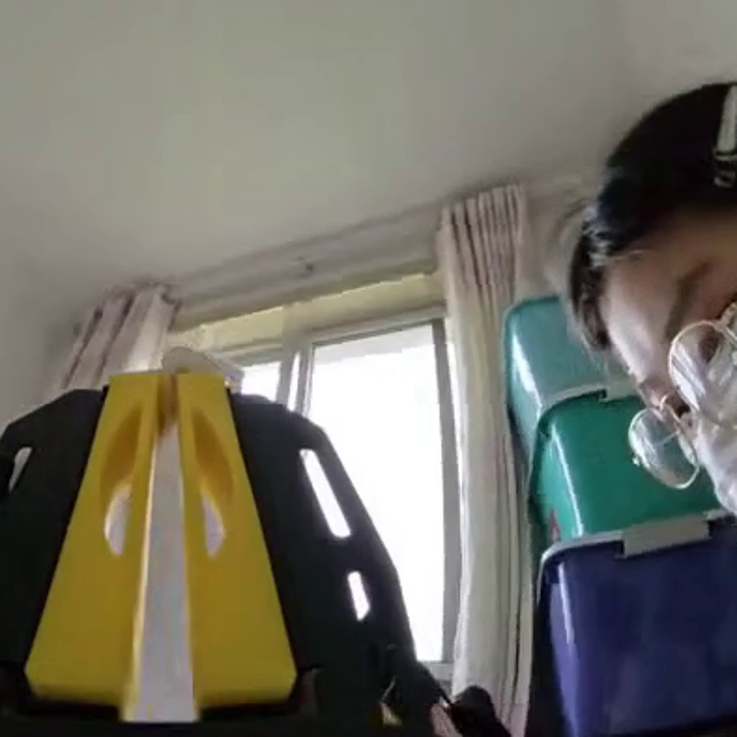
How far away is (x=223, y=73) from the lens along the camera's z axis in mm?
2248

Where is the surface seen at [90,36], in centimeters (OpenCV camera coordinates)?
(-119.1, -162.2, 196.4)

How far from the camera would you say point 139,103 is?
2.30 m

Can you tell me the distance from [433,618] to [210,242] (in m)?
2.44

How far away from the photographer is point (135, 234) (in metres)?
3.00

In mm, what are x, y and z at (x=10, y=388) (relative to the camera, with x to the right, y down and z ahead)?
(-2386, 141, 2975)

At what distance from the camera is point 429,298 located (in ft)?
10.30

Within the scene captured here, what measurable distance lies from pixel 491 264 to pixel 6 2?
2.68 m

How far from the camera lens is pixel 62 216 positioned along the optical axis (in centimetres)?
281.2

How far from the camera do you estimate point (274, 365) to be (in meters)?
3.30

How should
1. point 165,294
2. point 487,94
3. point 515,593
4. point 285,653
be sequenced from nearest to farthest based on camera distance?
point 285,653, point 515,593, point 487,94, point 165,294

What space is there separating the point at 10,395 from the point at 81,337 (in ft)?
2.19

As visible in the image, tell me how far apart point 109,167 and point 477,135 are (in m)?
2.02

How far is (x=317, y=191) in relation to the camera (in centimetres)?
288.1

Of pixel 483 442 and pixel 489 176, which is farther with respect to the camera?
pixel 489 176

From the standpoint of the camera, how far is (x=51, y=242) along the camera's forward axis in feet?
9.72

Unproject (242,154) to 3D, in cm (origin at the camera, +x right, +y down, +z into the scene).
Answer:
(-61.9, -115.1, 263.8)

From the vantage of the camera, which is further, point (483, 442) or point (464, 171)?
point (464, 171)

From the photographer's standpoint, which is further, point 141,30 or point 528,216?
point 528,216

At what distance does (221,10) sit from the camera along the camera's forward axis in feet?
6.53

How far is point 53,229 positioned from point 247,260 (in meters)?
1.31

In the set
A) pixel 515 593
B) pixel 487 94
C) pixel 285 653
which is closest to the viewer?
pixel 285 653

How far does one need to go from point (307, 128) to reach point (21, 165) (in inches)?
66.81
